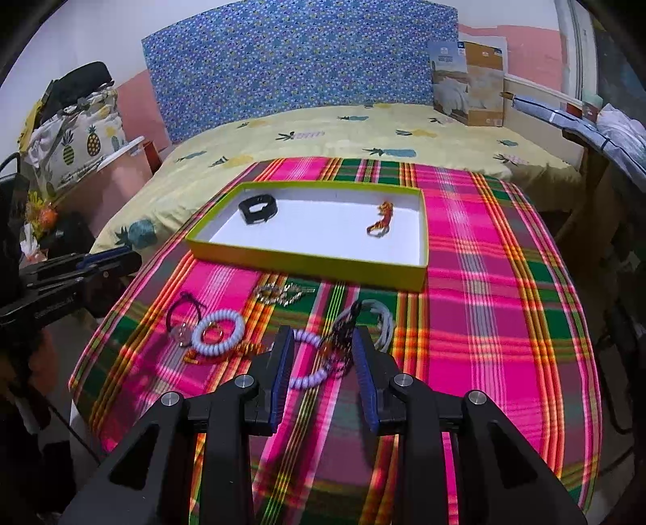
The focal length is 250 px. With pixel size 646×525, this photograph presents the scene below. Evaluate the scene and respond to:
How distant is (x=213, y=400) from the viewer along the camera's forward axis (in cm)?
6.7

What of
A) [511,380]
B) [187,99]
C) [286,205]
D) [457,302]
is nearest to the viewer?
[511,380]

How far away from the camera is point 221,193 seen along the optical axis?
42.4 cm

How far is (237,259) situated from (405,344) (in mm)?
196

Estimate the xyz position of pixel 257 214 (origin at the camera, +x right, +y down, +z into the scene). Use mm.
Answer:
(-88, -77, 327)

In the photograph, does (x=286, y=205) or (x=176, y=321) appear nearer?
(x=176, y=321)

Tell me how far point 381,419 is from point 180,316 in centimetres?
24.1

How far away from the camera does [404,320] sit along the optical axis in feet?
0.685

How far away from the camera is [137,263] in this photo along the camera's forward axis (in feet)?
0.559

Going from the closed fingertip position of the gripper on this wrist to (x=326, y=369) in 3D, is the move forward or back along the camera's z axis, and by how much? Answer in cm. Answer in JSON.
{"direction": "forward", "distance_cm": 5.0}

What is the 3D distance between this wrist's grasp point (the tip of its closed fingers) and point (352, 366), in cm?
7.2

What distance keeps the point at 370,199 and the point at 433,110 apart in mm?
1433

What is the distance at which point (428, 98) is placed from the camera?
1239mm

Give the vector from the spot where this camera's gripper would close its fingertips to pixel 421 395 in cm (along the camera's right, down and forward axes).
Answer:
(3.1, 0.4, -6.0)

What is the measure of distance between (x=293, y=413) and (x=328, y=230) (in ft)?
0.700

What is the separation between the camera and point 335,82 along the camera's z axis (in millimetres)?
1153

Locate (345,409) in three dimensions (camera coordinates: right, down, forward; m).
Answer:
(0.017, 0.100, 0.160)

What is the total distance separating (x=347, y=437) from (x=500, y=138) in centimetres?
141.2

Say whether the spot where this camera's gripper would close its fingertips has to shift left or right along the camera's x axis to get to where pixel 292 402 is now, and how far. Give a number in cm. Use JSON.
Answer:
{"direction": "left", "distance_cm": 2.3}

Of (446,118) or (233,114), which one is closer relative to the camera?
(446,118)

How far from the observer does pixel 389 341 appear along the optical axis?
186 millimetres

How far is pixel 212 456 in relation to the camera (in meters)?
0.045

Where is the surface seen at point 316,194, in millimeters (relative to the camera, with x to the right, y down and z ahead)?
(-8, -111, 352)

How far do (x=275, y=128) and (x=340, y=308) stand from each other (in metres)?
1.114

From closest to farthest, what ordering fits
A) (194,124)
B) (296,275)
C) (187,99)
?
(296,275), (187,99), (194,124)

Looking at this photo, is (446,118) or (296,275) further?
(446,118)

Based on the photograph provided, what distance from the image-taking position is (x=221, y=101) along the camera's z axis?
3.708ft
